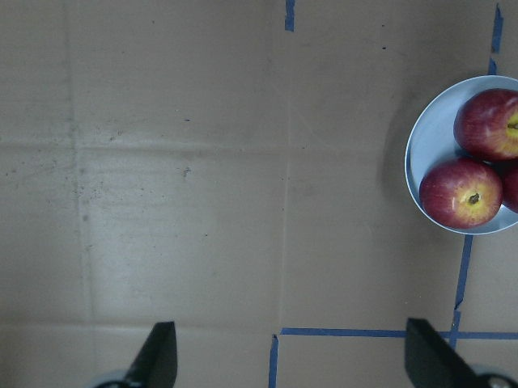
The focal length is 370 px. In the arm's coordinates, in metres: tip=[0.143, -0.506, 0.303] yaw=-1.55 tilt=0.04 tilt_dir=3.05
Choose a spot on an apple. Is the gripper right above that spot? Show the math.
Apple: pixel (461, 190)
Where the gripper would land: (272, 207)
Error right in the picture ~ 0.195 m
Error up in the picture ~ 0.027 m
Picture right, in the arm's axes = (cos(yaw), sin(yaw)) = (cos(-1.55), sin(-1.55)) = (0.021, -1.000)
Picture up, in the arm's axes = (-sin(yaw), cos(yaw)) = (1.000, 0.021)
Move = error right * picture right + error up * picture up = 0.195 * (0.021, -1.000) + 0.027 * (1.000, 0.021) = (0.031, -0.194) m
Target = tip + move = (0.143, -0.506) + (0.031, -0.194) = (0.174, -0.700) m
Length of the move = sqrt(0.031**2 + (-0.194)**2) = 0.196 m
Lined up (within 0.02 m)? 0.196 >= 0.02, so no
